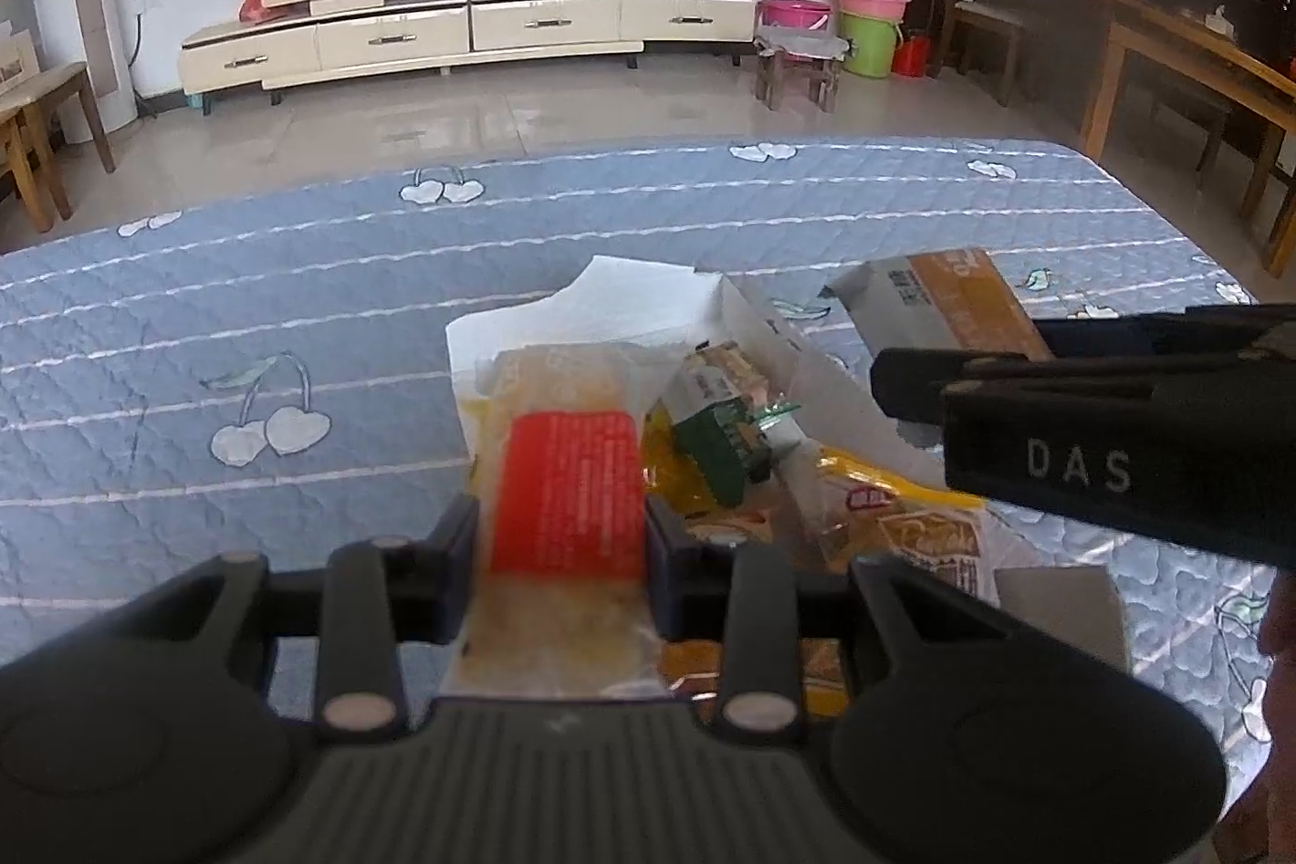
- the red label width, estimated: 1.2 inches
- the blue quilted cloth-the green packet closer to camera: the green packet
